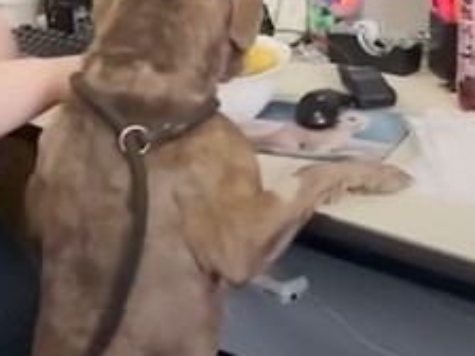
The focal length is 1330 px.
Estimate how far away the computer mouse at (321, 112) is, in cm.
168.8
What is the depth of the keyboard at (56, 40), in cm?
199.2
